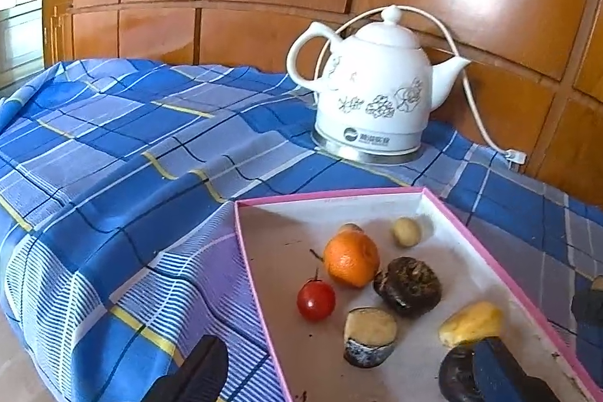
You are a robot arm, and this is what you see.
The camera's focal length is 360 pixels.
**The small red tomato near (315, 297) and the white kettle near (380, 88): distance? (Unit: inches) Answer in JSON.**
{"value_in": 11}

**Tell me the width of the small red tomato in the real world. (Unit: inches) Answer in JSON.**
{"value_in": 1}

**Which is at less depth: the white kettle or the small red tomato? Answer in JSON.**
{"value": "small red tomato"}

